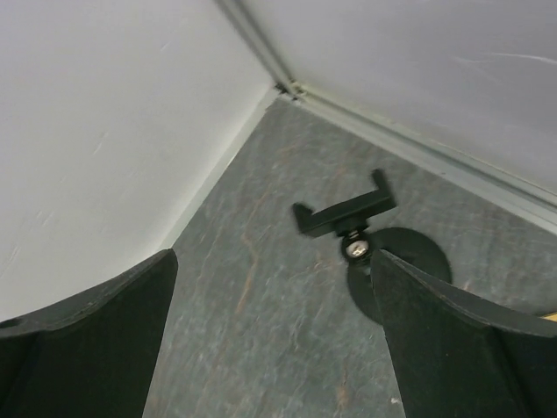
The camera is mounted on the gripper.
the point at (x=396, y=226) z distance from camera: 41 cm.
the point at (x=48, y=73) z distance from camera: 35 cm.
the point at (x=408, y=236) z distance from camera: 39 cm.
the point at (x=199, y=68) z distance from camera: 47 cm.
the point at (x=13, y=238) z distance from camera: 41 cm.
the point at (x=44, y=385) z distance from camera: 7 cm.
